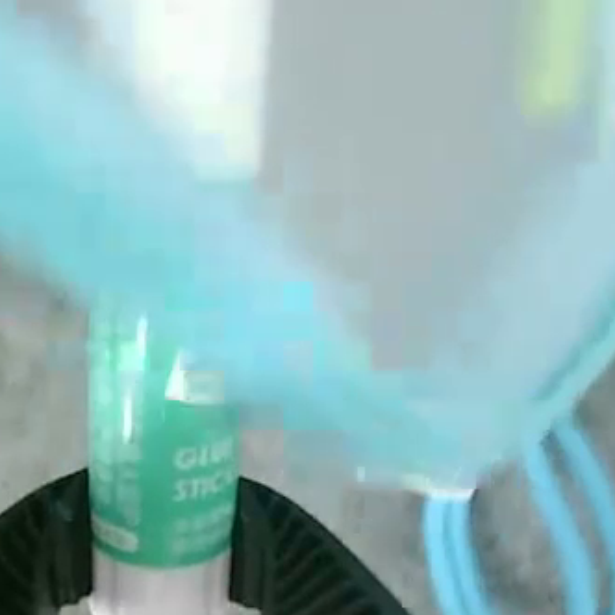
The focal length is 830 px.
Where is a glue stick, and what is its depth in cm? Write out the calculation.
Location: (162, 519)
Edge pixels: (89, 473), (238, 473)
Size in the image = 238 − 89 = 149 px
Real size ≈ 2.1 cm
Distance = focal length × real size ÷ size in the image = 830 × 2.1 ÷ 149 = 11.7 cm
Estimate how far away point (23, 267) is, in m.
0.178
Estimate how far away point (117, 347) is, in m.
0.109
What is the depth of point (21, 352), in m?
0.188
